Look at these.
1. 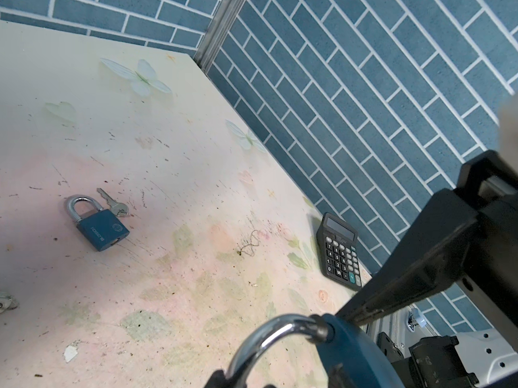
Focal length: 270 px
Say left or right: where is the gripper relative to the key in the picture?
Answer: right
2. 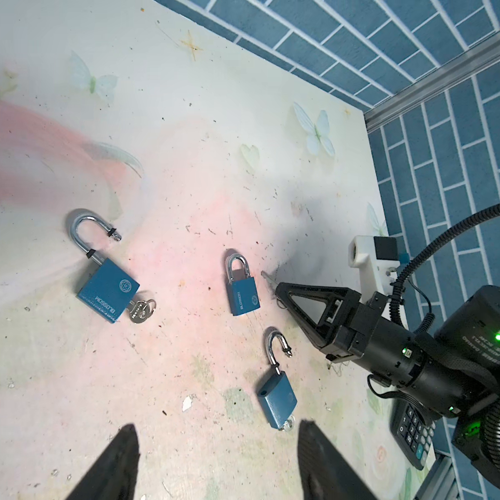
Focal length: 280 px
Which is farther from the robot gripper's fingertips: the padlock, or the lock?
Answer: the padlock
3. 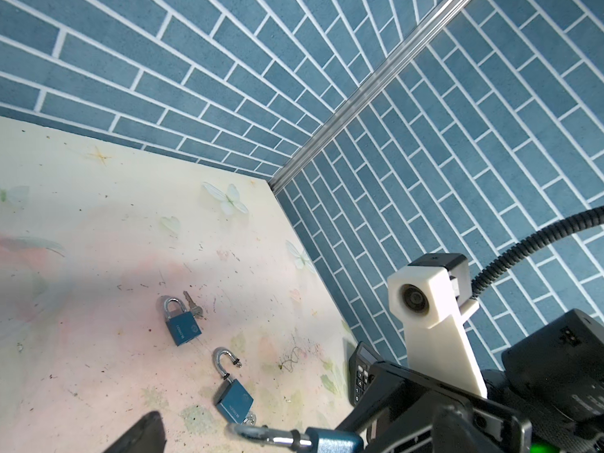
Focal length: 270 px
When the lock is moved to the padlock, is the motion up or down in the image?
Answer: up
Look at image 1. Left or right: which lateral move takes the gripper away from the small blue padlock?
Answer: right
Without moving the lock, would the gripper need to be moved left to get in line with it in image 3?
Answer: yes
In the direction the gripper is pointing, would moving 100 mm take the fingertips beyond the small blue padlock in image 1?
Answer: no
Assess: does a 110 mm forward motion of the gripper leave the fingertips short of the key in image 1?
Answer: yes
